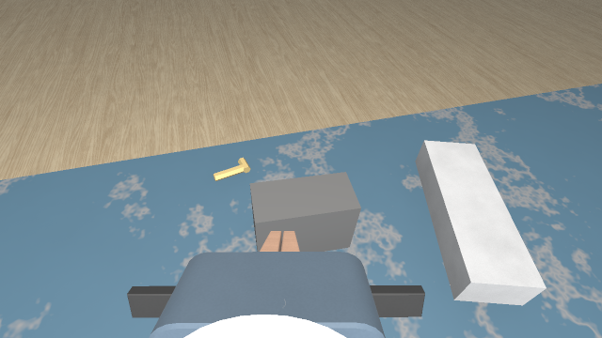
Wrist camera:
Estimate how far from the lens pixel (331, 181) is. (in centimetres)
Approximately 28.9 cm

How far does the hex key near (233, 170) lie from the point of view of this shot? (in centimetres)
Approximately 36.9 cm

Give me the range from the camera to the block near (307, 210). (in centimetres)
Approximately 26.5 cm

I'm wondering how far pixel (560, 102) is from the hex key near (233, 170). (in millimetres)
Approximately 538 mm

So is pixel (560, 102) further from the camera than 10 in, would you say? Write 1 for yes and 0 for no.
1

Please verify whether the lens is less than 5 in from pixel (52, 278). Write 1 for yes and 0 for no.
0

